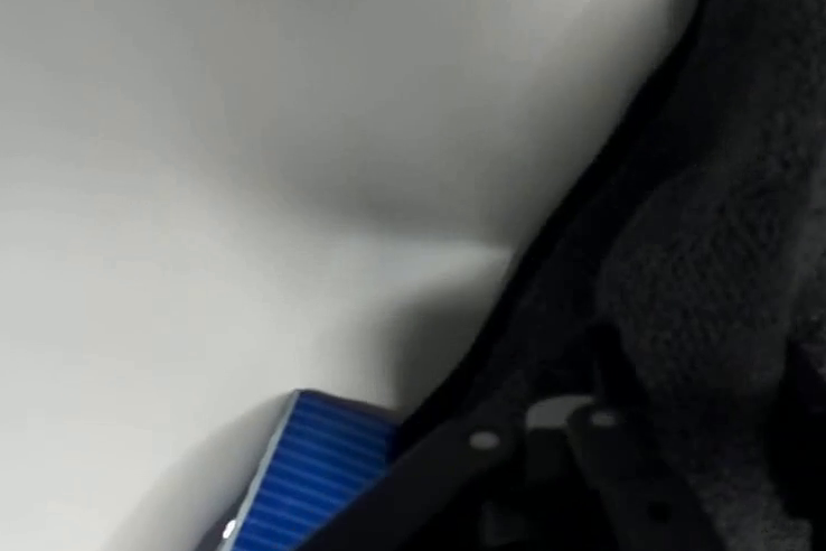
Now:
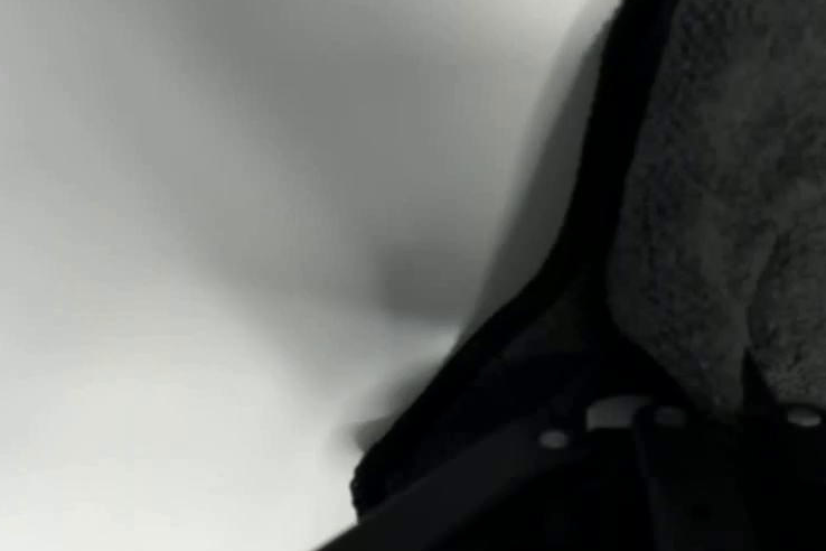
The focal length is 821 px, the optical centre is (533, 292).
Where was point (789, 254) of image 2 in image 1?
moved
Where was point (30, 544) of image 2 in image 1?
out of view
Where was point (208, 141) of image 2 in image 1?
out of view
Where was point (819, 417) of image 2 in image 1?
on the gripper
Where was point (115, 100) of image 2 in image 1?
out of view
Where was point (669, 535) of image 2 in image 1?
on the gripper
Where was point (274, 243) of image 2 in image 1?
out of view
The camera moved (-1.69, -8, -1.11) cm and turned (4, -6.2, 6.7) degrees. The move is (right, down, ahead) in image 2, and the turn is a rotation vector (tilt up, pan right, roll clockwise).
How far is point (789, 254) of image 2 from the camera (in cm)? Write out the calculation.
Same point in image 1: it moved, so can't triangulate
Estimated depth ≈ 15.6 cm
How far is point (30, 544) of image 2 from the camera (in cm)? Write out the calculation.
Same point in image 1: out of view, so can't triangulate
Estimated depth ≈ 17.3 cm
